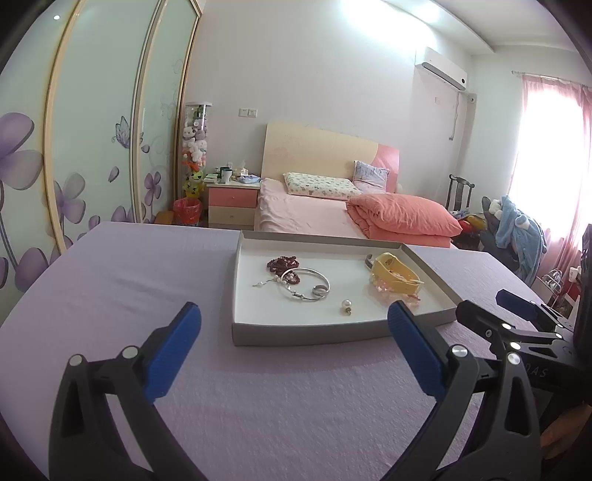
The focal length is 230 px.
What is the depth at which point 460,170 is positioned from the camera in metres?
2.425

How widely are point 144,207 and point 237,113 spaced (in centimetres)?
121.7

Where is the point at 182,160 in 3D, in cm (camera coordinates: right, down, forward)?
(-103.0, -74.8, 180.8)

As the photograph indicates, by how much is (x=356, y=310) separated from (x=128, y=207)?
1506 mm

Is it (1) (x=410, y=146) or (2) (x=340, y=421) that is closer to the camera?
(2) (x=340, y=421)

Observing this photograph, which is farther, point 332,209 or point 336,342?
point 332,209

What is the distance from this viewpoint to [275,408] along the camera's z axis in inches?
6.05

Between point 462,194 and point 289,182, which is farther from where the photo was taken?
point 462,194

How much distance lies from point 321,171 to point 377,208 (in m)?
1.112

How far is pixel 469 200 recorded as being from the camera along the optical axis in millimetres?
2248

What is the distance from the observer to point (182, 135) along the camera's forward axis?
1.823 meters

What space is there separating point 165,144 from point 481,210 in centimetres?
346.8

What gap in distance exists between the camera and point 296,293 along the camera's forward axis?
29.2 centimetres

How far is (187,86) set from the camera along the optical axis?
1.632 m

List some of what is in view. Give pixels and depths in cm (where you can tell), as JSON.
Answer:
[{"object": "dark red bead bracelet", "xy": [283, 263]}, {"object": "pearl earring", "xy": [347, 305], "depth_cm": 27.8}, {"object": "grey tray", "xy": [307, 335], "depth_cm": 21.2}, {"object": "purple tablecloth", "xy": [130, 281], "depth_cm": 25.2}, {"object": "yellow watch", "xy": [394, 276], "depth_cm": 30.4}, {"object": "silver bangle", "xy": [295, 292]}]

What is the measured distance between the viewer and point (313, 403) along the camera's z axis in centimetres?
16.3

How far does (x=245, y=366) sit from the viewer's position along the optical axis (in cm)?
18.9

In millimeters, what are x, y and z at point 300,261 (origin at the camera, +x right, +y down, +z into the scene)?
(9, 32, 372)
